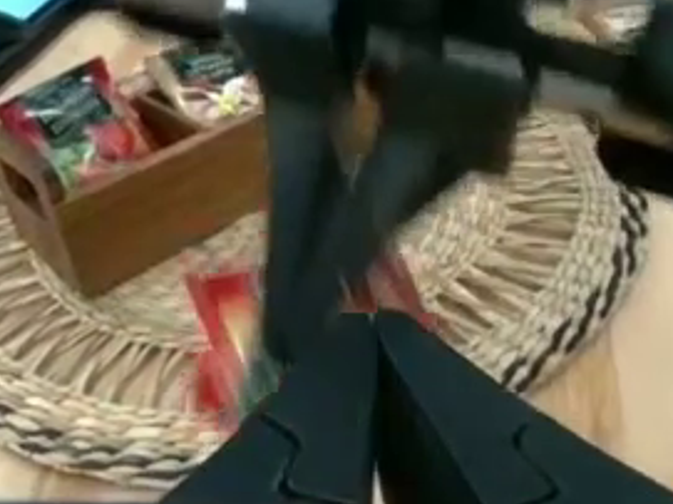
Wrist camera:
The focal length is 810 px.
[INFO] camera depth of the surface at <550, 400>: 29.9 cm.
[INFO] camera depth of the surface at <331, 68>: 18.3 cm.
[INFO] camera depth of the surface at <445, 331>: 32.6 cm.
